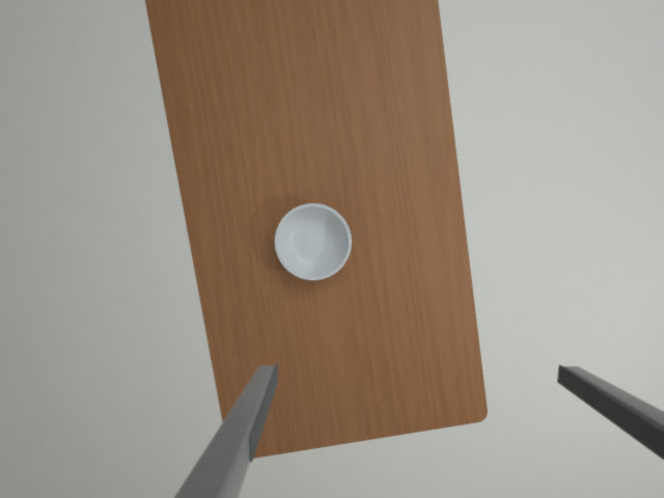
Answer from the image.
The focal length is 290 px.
[INFO] the point at (551, 411) distance from the bowl at (312, 242): 341 mm.
[INFO] the point at (604, 494) distance from the point at (229, 80): 643 mm.
[INFO] the point at (392, 102) distance from the point at (518, 285): 248 mm.
